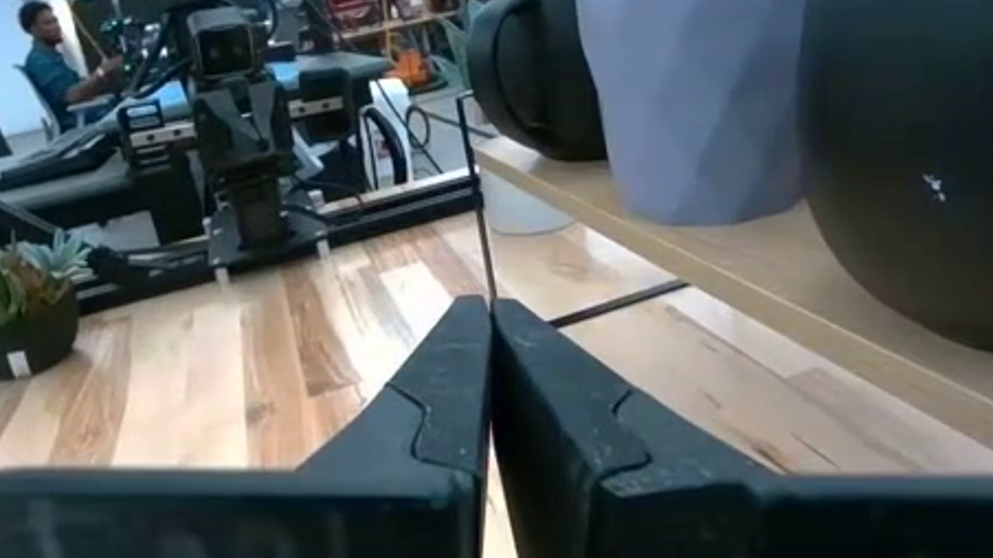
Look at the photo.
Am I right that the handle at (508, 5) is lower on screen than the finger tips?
no
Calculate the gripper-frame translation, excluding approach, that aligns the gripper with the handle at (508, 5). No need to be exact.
3 cm right, 3 cm up
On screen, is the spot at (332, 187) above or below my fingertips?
above
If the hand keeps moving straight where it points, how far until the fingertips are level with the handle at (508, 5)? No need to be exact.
26 cm
